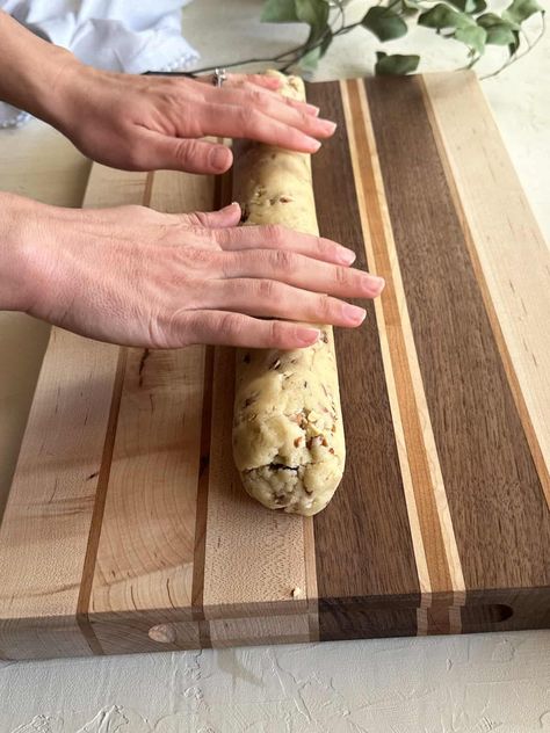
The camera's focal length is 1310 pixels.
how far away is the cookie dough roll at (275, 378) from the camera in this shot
Seen from the camera, the cookie dough roll at (275, 378) lies at a depth of 27.3 inches.
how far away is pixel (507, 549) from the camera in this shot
Seen from the camera, pixel (507, 549) lies at a depth of 26.4 inches.
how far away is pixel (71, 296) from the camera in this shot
Seen from the camera, pixel (71, 296) lies at a depth of 27.2 inches.
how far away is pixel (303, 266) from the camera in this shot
Seen from the camera, pixel (303, 266) lies at a depth of 28.8 inches.
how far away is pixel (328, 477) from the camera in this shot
Seen from the camera, pixel (328, 477) lies at a depth of 26.4 inches.
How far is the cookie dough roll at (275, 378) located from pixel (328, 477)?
As the crow flies, the cookie dough roll at (275, 378) to pixel (328, 477) is 2.4 inches.
